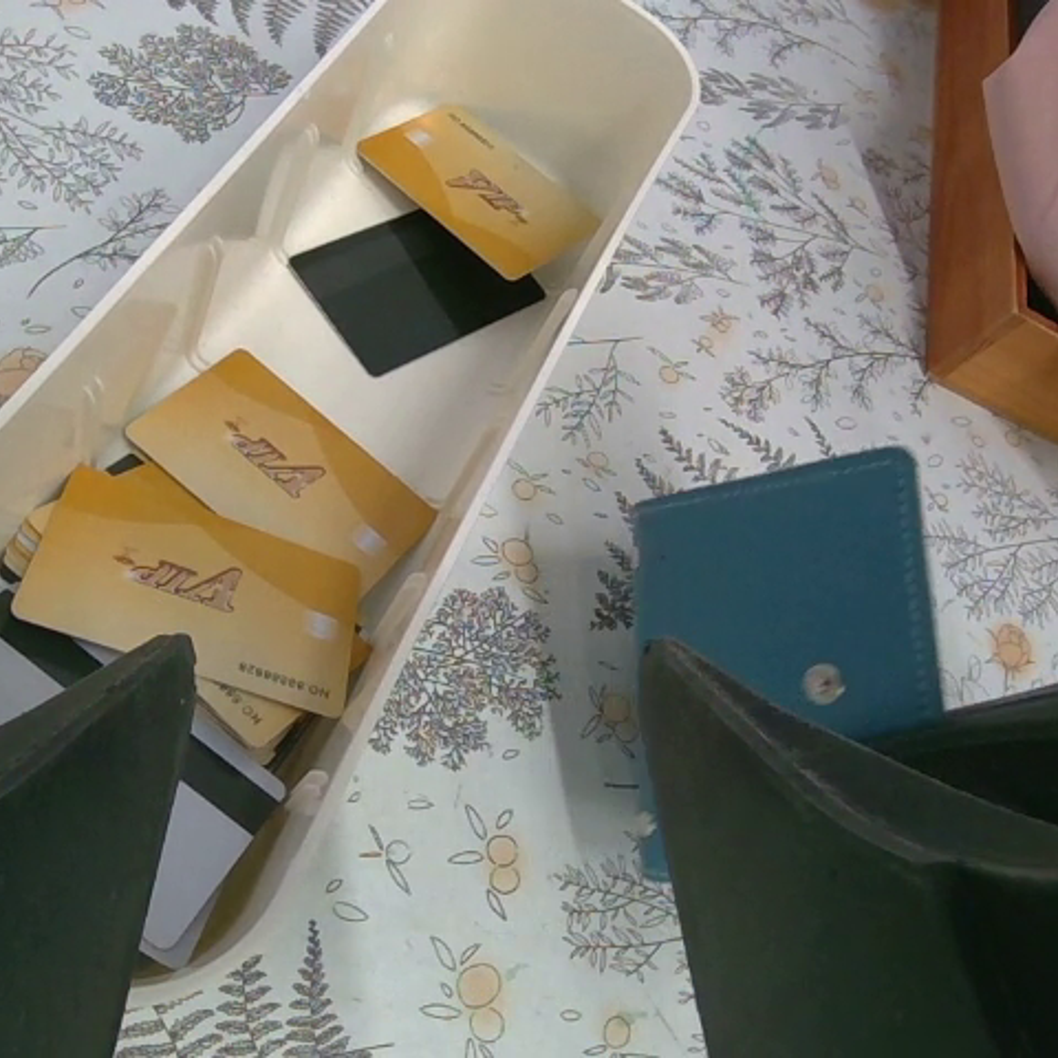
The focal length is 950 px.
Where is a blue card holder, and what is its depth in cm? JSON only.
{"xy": [781, 556], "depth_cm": 22.9}
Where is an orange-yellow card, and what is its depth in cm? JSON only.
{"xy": [444, 155], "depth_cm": 35.8}
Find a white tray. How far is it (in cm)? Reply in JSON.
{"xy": [567, 67], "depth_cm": 34.6}
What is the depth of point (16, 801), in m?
0.09
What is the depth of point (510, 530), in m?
0.32
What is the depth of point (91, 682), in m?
0.12
